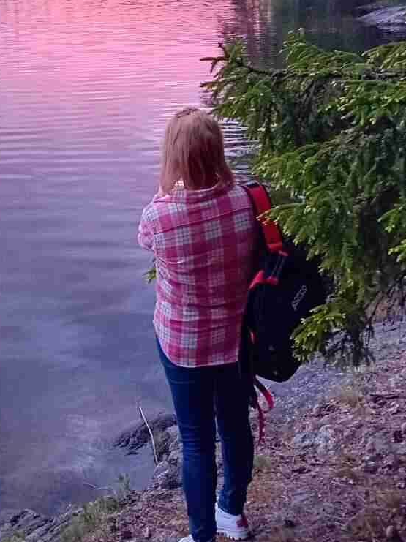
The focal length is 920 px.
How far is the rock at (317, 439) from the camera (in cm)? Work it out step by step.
Endpoints: (293, 443), (335, 431)
True span ≈ 25.9 cm
Span in pixels = √((335 - 293)² + (443 - 431)²) = 44 px
Depth = focal length × true span / span in pixels = 920 × 25.9 / 44 = 541.5 cm
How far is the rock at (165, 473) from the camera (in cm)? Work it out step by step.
Endpoints: (152, 477), (181, 477)
True span ≈ 18.0 cm
Span in pixels = 181 - 152 = 29 px
Depth = focal length × true span / span in pixels = 920 × 18.0 / 29 = 571.0 cm
